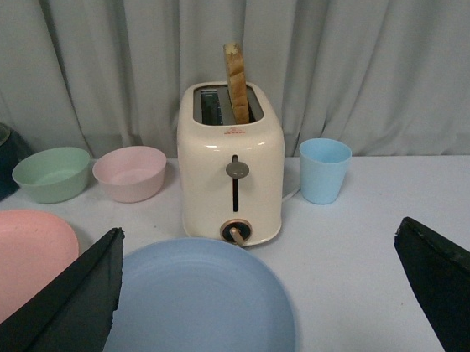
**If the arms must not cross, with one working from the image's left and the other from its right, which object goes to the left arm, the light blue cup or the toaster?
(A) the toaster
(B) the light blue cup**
(A)

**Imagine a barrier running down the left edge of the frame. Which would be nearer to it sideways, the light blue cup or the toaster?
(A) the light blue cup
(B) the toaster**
(B)

